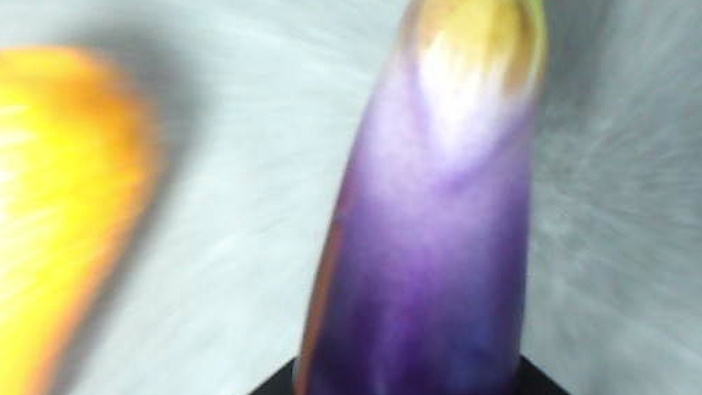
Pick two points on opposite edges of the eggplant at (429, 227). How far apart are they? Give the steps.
Real size: about 2.9 cm
Opposite edges: (331, 220), (527, 234)
Size in the image = sqrt((527 - 331)^2 + (234 - 220)^2) = 196 px
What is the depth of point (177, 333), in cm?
16.7
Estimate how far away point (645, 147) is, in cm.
13.7
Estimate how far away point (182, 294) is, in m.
0.164
